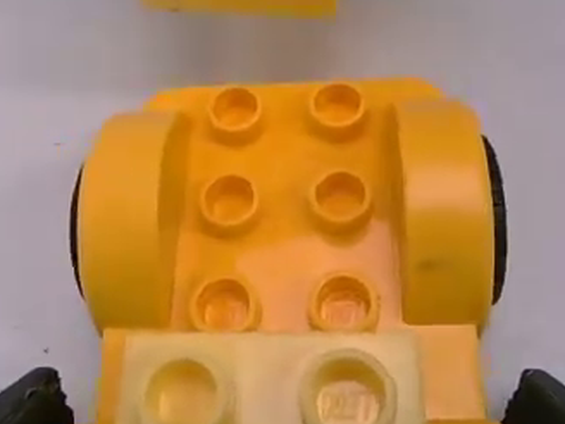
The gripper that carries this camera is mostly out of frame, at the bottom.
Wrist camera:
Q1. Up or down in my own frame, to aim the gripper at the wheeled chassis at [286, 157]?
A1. up

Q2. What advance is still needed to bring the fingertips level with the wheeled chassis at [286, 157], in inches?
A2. approx. 1 in

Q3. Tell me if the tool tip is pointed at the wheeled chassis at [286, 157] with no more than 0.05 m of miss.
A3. yes

